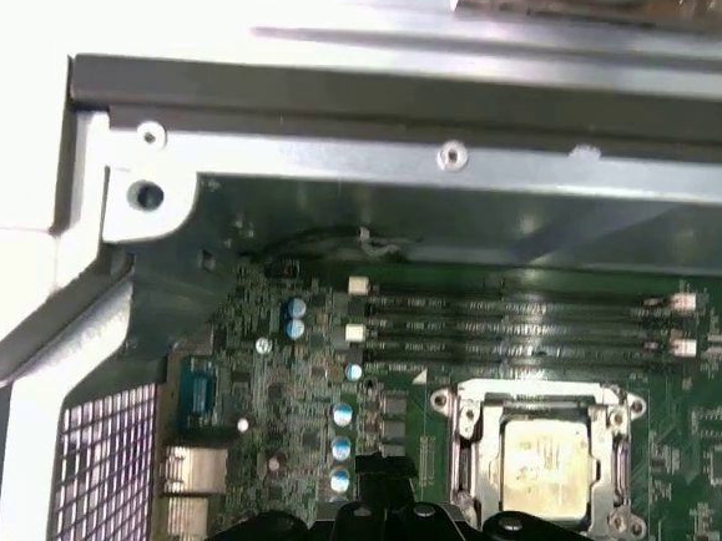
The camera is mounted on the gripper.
In this image, the depth of the spot at pixel (324,263) is roughly 23.2cm.
In this photo, of the spot at pixel (104,449) and the spot at pixel (716,398), the one closer to the camera is the spot at pixel (104,449).
The camera is separated from the spot at pixel (413,435) by 22.4cm.
The distance between the lens and the spot at pixel (424,465) is 22.4cm.
Seen from the camera, the spot at pixel (533,471) lies at a depth of 21.8cm.
Seen from the camera, the spot at pixel (715,530) lies at a depth of 22.8cm.
The distance separating the spot at pixel (424,465) and the spot at pixel (413,435) is roughly 1.5cm.
